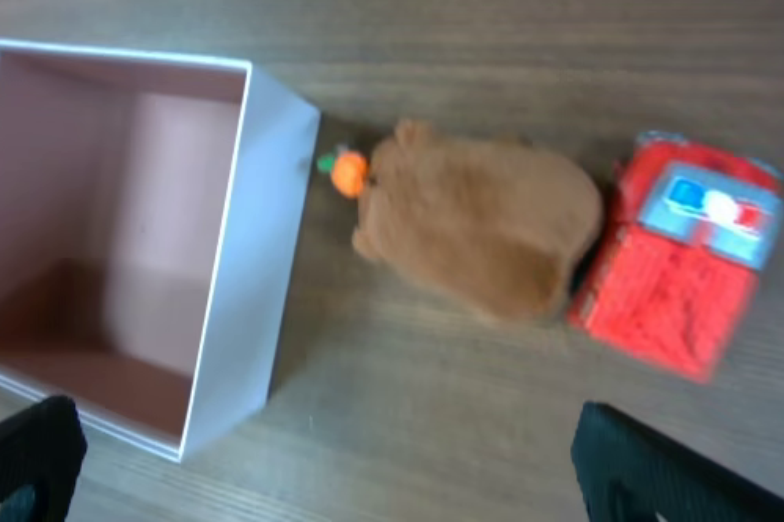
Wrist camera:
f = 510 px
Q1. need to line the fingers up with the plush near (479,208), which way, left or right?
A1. right

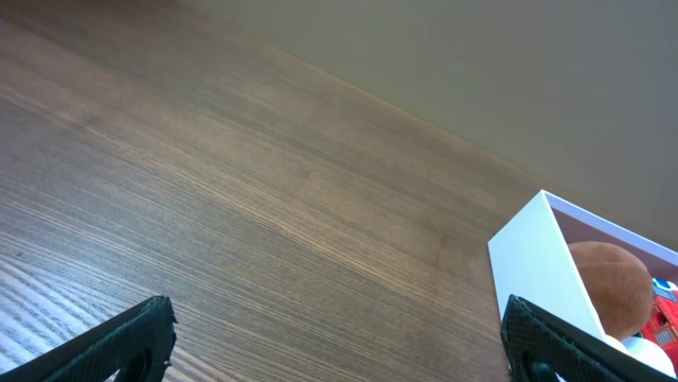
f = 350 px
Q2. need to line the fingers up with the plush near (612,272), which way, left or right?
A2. right

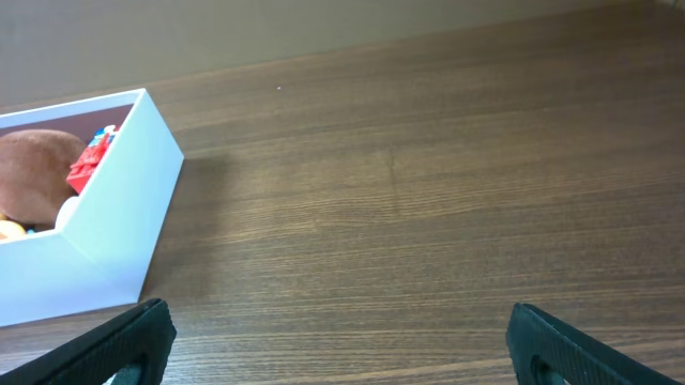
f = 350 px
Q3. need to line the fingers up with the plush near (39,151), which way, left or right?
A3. left

